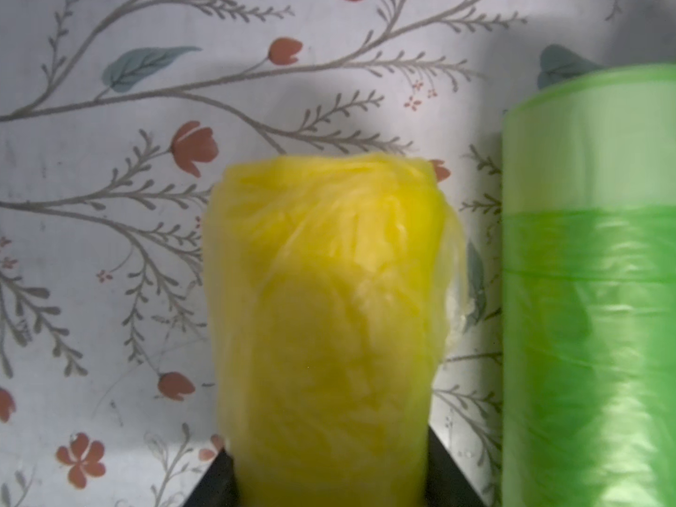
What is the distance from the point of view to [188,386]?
10.4 centimetres

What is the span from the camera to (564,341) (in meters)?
0.078

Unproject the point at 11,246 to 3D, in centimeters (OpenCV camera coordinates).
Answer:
(-10.7, -0.2, 9.9)

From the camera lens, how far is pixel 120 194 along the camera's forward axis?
3.96 inches

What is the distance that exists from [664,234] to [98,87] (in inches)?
6.14

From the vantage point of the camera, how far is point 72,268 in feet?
0.330

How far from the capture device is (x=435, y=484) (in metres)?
0.070

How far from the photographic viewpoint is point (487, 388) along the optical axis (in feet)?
0.363

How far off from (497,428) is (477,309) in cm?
4.0

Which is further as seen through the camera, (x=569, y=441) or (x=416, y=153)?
(x=416, y=153)

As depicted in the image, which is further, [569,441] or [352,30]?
[352,30]

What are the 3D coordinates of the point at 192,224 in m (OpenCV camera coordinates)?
(-0.048, -0.009, 0.102)

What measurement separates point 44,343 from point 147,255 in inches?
1.72

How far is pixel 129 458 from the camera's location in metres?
0.104

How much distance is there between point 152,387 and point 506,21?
0.163 meters

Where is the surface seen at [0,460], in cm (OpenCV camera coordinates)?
(-11.3, 6.5, 10.2)

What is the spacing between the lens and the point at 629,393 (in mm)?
72

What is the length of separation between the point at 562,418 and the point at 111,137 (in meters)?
0.149

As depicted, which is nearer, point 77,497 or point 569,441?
point 569,441

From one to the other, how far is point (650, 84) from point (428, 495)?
0.318 feet

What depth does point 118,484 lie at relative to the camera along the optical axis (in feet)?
0.342
